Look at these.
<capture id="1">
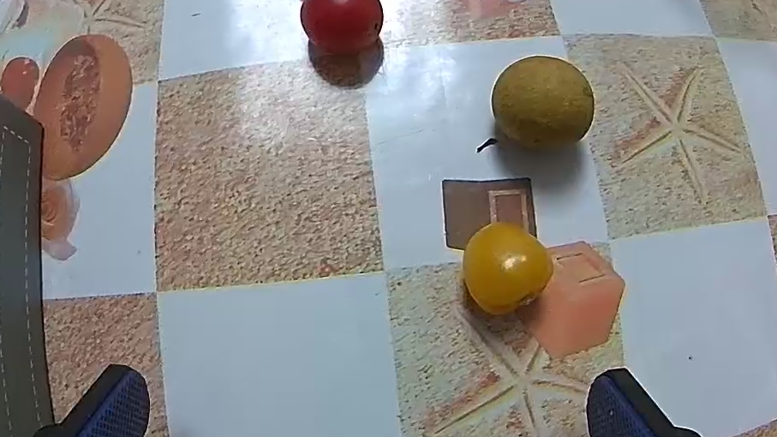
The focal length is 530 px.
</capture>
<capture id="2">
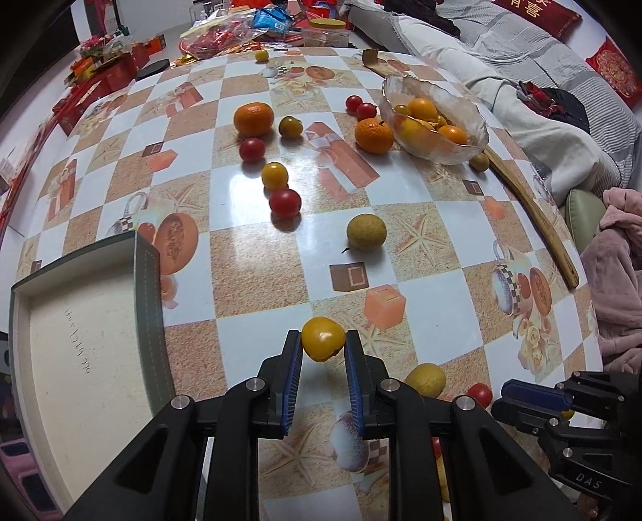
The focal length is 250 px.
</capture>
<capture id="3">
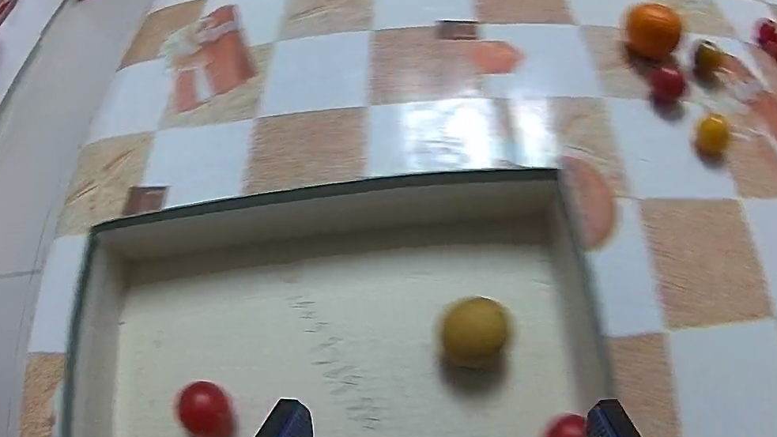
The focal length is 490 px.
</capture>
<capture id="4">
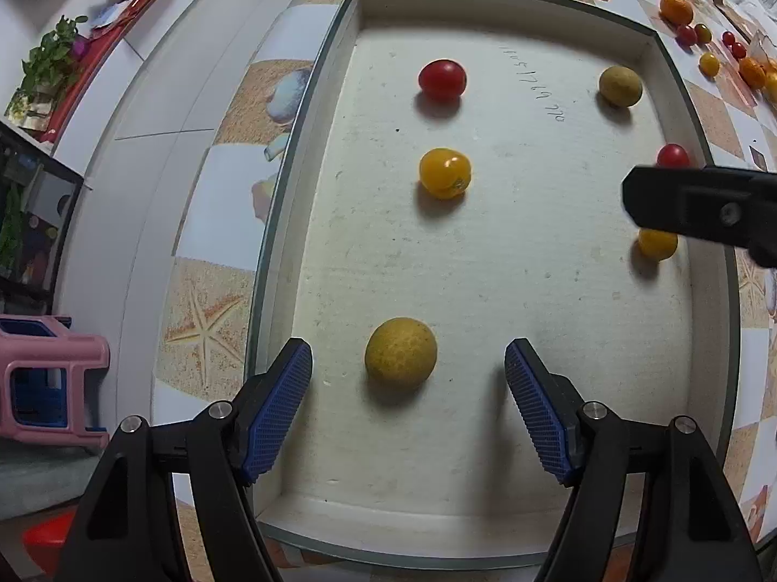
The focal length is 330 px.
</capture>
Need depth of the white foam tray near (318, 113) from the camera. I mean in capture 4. I'd estimate 142 millimetres.
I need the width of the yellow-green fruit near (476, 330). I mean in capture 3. The yellow-green fruit near (476, 330): about 26 millimetres.
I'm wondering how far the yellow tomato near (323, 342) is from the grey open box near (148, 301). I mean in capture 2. About 115 millimetres apart.
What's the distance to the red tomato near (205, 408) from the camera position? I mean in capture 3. About 161 millimetres.
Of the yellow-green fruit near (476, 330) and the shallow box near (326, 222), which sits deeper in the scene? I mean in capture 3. It would be the shallow box.
